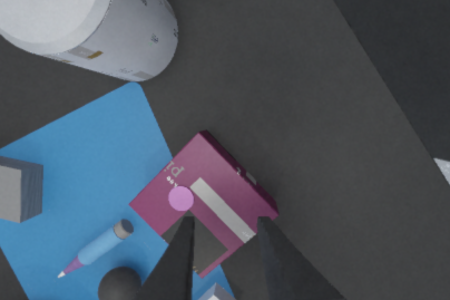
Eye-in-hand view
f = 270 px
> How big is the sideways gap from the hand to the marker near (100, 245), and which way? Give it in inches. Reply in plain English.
In the left-right direction, the marker near (100, 245) is displaced from the claw by 4.3 inches to the left.
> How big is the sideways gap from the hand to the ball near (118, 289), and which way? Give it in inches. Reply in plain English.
In the left-right direction, the ball near (118, 289) is displaced from the claw by 3.5 inches to the left.
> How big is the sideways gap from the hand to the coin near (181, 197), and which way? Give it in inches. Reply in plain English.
In the left-right direction, the coin near (181, 197) is displaced from the claw by 1.2 inches to the left.
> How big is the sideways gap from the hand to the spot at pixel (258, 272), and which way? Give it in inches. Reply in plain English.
In the left-right direction, the spot at pixel (258, 272) is displaced from the claw by 1.5 inches to the right.
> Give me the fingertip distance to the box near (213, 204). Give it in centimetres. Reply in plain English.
The distance separating the box near (213, 204) from the fingertips is 6.1 centimetres.
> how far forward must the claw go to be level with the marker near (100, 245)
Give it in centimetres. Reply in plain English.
To be level with the marker near (100, 245), the gripper must still advance 7.2 centimetres.
